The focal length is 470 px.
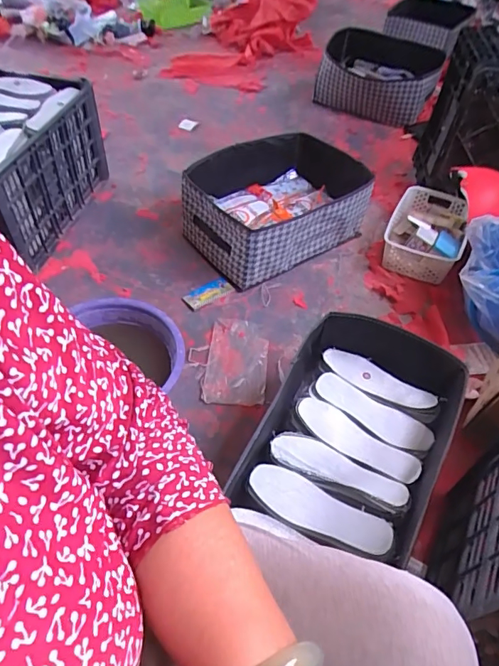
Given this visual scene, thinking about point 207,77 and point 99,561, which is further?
point 207,77

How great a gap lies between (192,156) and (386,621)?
1.669 m

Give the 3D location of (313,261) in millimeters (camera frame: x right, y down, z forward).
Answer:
(171, -189, 1244)

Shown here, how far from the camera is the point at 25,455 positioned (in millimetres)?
199

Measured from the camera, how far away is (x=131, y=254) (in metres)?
1.259

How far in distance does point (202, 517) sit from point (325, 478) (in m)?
0.500

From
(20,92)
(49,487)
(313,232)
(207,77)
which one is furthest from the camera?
(207,77)

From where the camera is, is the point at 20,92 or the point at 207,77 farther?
the point at 207,77

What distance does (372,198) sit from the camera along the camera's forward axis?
136.4 centimetres

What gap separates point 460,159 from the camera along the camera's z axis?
1325 millimetres

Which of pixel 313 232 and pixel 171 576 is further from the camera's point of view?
pixel 313 232

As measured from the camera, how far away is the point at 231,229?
42.21 inches

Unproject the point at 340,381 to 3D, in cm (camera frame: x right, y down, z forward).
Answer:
(17.1, 9.2, 88.1)

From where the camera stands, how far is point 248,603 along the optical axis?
0.823 ft

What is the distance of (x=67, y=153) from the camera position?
1311 mm

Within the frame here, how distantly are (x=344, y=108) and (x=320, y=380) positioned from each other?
4.218 ft

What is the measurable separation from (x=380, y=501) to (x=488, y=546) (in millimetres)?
173

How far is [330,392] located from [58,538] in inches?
27.09

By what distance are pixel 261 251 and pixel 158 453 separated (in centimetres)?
80.5

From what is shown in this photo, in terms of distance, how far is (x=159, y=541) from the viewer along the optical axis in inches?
10.72

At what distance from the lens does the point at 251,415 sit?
0.921m

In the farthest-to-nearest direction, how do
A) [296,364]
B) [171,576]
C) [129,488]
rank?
[296,364] → [129,488] → [171,576]

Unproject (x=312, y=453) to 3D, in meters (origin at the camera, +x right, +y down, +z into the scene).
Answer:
(0.104, 0.200, 0.769)
